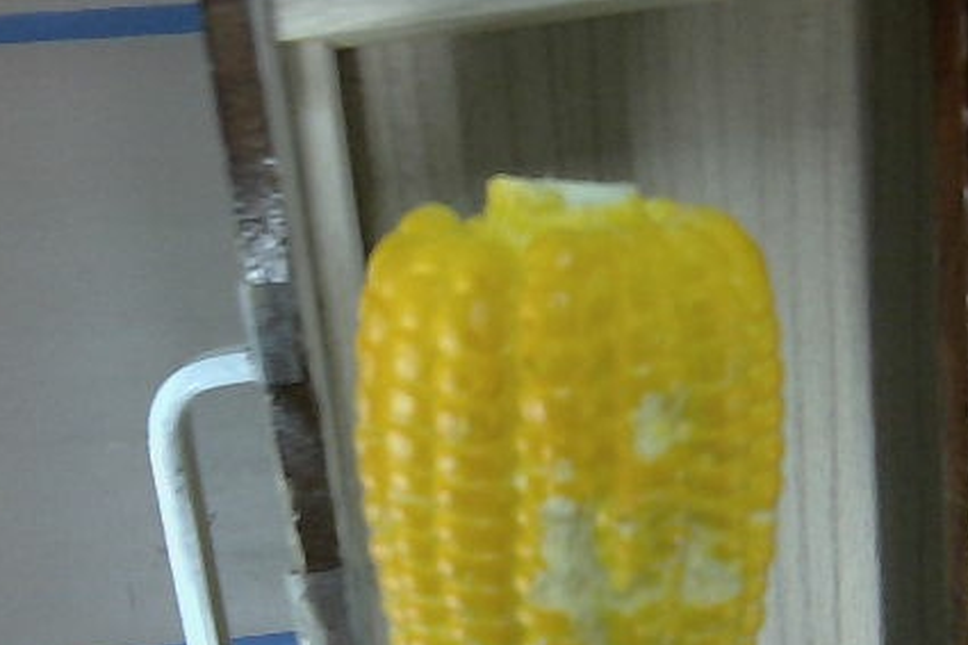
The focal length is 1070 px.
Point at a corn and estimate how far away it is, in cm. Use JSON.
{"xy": [572, 368], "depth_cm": 10.8}
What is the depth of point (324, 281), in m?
0.21
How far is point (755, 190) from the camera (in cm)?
24.2
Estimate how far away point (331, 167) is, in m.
0.21
